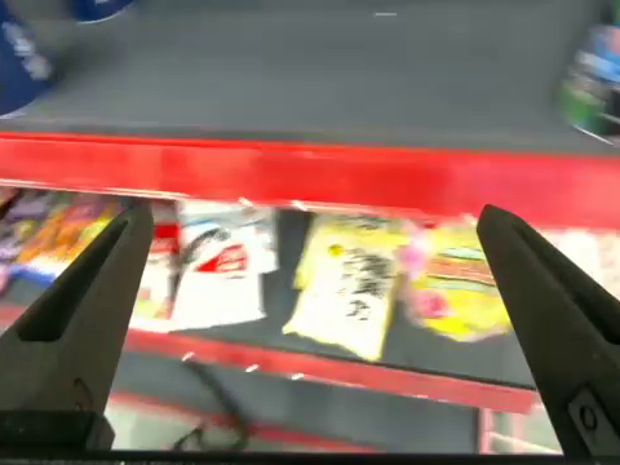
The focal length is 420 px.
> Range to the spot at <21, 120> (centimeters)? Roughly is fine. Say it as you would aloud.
Twenty-nine centimetres
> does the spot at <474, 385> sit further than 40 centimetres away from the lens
Yes
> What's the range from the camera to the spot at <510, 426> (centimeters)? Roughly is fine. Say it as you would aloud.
Eighty-nine centimetres
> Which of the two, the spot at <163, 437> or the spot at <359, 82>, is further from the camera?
The spot at <163, 437>
